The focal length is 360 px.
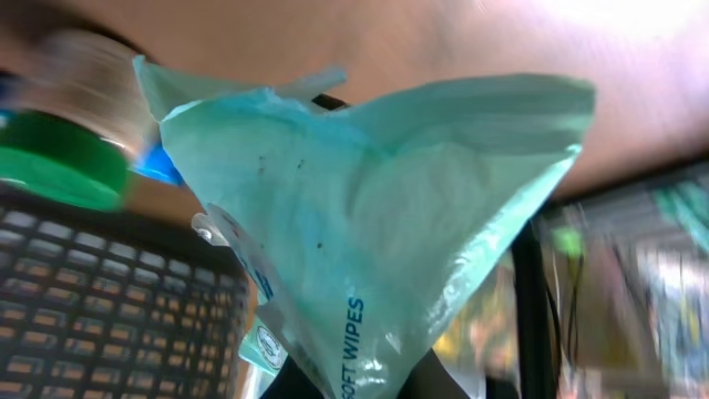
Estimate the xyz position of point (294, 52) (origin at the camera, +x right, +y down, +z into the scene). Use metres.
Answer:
(-0.031, -0.079, 0.195)

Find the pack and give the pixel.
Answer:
(377, 223)

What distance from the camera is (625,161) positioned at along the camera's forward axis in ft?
0.756

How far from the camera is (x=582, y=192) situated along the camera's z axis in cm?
26.9

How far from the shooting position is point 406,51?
0.183 m

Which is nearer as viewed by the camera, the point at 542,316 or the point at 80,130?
the point at 80,130

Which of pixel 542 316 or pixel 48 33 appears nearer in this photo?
pixel 48 33

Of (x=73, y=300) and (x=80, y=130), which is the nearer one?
(x=80, y=130)

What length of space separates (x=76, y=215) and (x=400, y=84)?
17.32 inches

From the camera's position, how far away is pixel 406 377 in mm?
59

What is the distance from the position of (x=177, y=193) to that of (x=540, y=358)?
1.231ft

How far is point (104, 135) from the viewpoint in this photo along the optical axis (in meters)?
0.186

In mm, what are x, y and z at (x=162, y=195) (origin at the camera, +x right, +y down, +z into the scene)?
(-213, -3, 404)

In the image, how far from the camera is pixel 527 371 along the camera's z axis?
27.3 cm

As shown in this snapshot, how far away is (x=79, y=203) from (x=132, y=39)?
0.328 feet

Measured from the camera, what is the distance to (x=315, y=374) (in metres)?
0.064

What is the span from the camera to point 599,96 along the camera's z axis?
188 mm

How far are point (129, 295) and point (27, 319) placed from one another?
0.308ft
